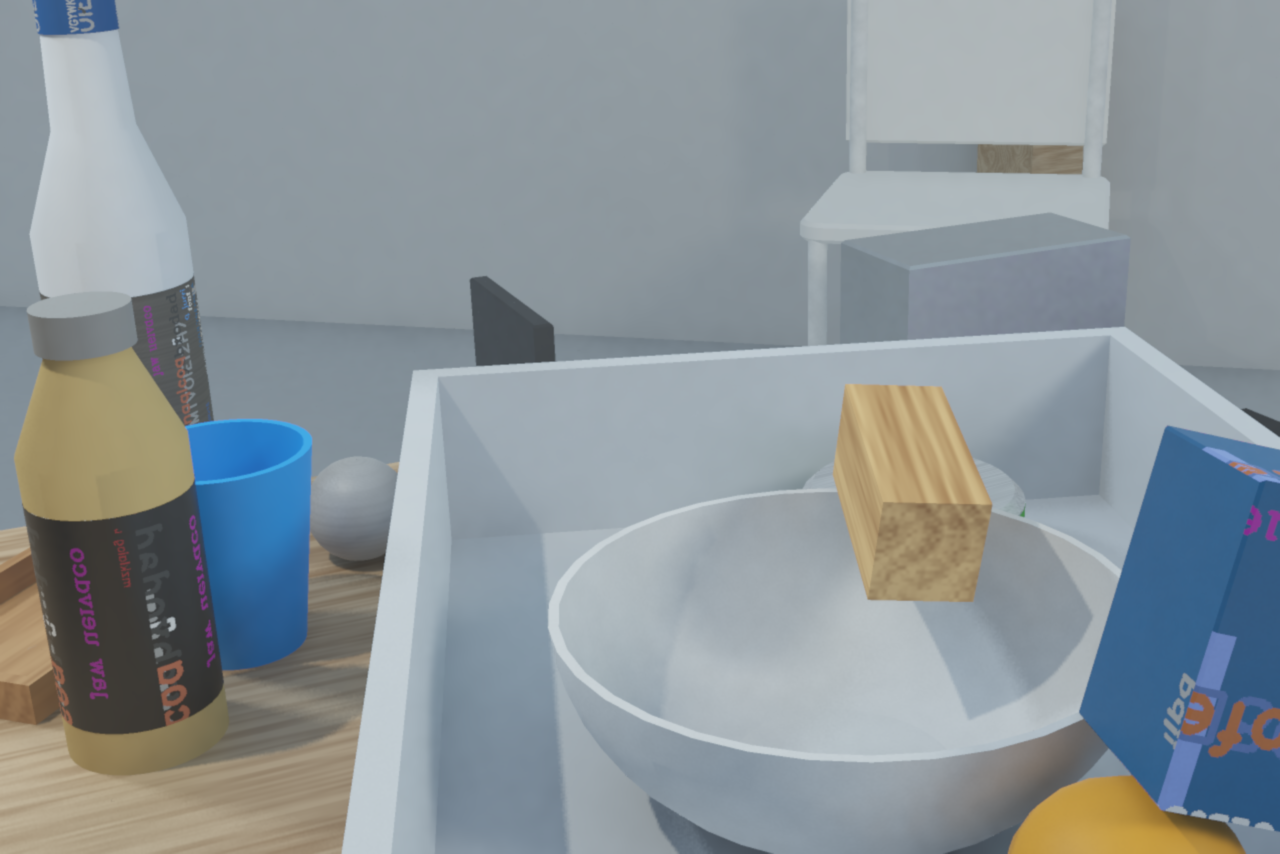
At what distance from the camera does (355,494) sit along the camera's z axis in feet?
2.027

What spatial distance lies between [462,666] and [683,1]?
2701 millimetres

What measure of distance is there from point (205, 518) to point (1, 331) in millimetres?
3338

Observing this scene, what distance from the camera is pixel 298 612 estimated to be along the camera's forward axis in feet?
1.852

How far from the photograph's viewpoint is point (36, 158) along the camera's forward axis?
3626 millimetres

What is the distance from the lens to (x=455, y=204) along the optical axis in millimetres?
3365

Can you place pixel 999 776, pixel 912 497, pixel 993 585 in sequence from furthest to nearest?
pixel 993 585
pixel 912 497
pixel 999 776

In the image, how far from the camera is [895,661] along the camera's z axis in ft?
1.687

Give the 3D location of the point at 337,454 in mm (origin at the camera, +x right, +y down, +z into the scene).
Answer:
(-535, 49, 2741)

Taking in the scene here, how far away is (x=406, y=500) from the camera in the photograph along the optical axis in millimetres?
504

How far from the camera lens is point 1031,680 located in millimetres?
483

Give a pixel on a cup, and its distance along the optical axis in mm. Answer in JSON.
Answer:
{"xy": [255, 534], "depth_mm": 535}

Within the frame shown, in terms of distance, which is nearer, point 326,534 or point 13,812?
point 13,812

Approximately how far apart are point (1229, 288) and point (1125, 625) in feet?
9.213

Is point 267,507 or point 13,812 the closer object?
point 13,812

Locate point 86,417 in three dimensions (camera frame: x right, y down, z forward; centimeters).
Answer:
(-16.4, -0.3, 45.9)

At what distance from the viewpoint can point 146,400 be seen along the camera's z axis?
0.471 meters

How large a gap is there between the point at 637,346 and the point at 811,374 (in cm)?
265.6

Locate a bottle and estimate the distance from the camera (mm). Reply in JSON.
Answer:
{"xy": [117, 545], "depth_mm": 467}
